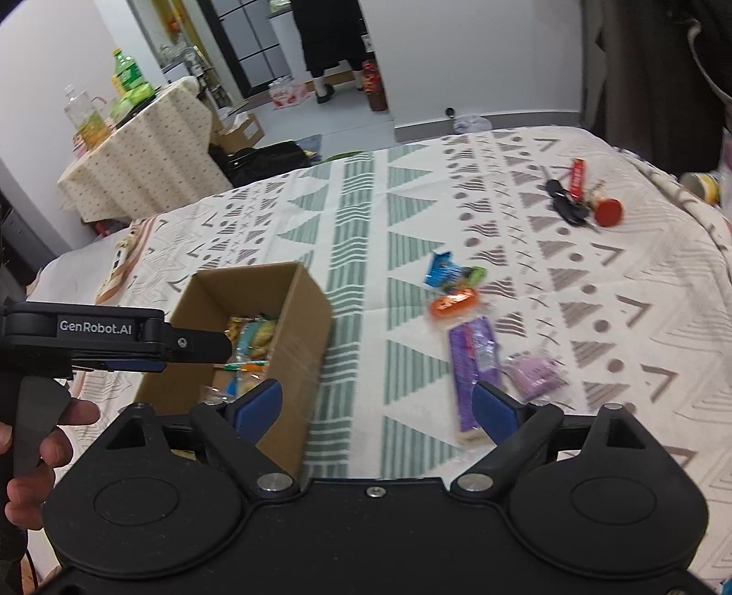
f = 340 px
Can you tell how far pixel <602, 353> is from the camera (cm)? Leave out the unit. 27.7
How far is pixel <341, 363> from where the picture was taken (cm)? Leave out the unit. 35.4
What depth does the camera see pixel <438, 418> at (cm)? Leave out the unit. 29.2
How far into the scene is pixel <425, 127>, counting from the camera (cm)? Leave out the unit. 143.1
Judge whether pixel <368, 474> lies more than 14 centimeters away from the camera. yes
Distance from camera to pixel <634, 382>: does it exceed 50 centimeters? no
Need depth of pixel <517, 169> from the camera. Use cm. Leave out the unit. 46.0
